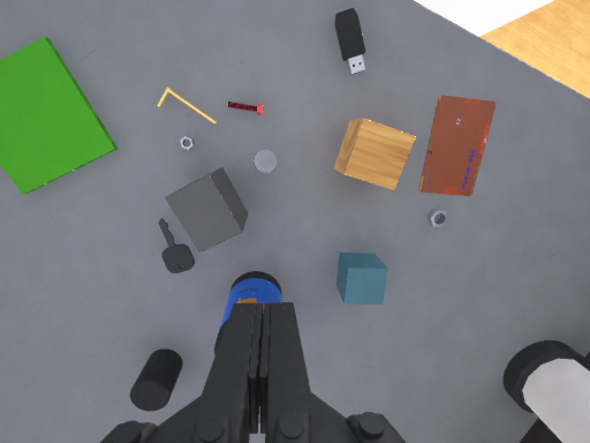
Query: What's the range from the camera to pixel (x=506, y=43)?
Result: 101 cm, roughly.
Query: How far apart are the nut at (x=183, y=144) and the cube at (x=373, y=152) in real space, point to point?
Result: Around 16 cm.
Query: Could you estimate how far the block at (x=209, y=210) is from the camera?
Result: I'd say 22 cm.
